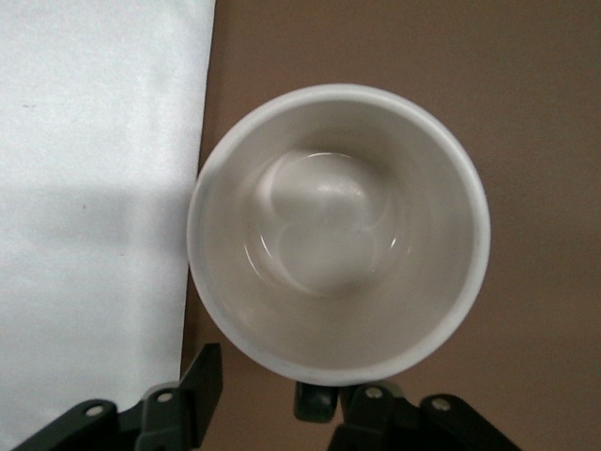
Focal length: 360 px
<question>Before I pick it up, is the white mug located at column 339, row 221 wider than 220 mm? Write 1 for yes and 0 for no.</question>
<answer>0</answer>
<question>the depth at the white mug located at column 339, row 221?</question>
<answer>19.7 cm</answer>
